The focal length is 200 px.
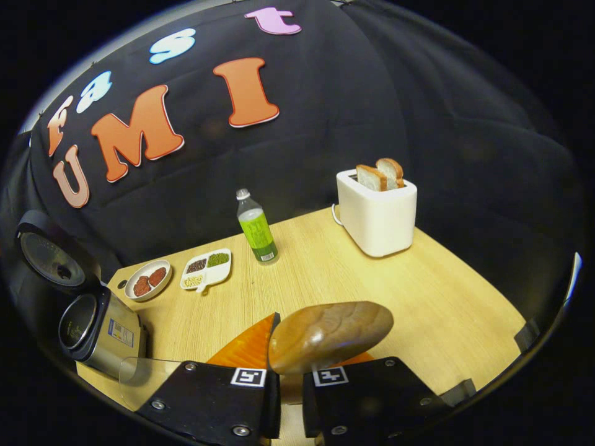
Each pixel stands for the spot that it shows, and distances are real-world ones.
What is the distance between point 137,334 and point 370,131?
0.935 meters

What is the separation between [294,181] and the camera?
0.654 metres

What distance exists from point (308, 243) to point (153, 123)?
2.197 feet

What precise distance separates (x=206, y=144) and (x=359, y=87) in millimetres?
577

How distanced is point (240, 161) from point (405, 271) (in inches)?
22.52

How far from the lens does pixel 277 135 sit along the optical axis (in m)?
0.573

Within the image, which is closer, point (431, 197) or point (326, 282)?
point (326, 282)

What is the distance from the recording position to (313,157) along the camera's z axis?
0.626m

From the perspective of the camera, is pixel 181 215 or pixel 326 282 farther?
pixel 181 215

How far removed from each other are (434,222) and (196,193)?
0.899 m

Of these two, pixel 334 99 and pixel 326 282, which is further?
pixel 334 99

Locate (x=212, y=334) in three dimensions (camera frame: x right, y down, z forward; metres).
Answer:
(-0.159, 0.242, 0.296)

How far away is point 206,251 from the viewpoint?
24.01 inches

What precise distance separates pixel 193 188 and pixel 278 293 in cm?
48.3

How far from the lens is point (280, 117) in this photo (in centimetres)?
54.5

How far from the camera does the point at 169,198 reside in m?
0.590

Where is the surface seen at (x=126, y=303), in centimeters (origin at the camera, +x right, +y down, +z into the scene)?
(-54.6, 29.5, 40.5)

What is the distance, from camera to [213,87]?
0.445 m

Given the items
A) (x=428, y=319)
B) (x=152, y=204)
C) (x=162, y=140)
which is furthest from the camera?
(x=152, y=204)

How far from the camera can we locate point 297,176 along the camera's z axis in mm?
649

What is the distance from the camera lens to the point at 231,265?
1.667ft

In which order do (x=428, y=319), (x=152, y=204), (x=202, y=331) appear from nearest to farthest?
(x=428, y=319) < (x=202, y=331) < (x=152, y=204)

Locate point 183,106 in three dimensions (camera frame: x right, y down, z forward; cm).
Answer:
(-35.8, -42.9, 45.2)
